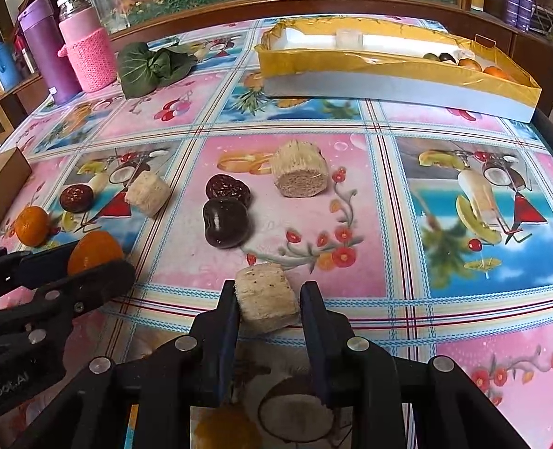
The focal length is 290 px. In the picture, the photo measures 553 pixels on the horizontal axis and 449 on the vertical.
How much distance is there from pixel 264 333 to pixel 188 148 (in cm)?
15.9

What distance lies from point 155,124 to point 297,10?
3.421 ft

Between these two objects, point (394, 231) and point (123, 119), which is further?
point (123, 119)

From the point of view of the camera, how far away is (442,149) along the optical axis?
185 mm

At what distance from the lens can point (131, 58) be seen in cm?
29.5

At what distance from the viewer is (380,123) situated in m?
0.211

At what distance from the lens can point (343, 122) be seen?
0.707ft

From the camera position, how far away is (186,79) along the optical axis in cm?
32.1

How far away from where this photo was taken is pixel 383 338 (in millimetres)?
115

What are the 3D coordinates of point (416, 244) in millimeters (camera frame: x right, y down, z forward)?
(76, 11, 142)

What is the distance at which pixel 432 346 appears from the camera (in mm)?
108

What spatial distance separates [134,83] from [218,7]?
0.956 metres

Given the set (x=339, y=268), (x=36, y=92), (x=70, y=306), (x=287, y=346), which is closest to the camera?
(x=70, y=306)

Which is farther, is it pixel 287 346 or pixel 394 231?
pixel 394 231

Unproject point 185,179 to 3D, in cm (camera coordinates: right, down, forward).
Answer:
(-6.4, -3.1, 19.4)

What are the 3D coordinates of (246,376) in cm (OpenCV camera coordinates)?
(-1.2, 6.6, 11.2)

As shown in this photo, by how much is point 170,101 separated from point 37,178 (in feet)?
0.594

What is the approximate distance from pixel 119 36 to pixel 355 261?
4.926 ft

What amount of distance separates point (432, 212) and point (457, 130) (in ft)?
0.346

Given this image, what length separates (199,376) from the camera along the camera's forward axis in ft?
0.229

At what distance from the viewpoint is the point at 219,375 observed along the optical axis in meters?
0.071

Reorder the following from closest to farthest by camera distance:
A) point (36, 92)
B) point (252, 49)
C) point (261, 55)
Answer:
point (261, 55), point (252, 49), point (36, 92)

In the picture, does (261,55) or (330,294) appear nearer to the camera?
(330,294)
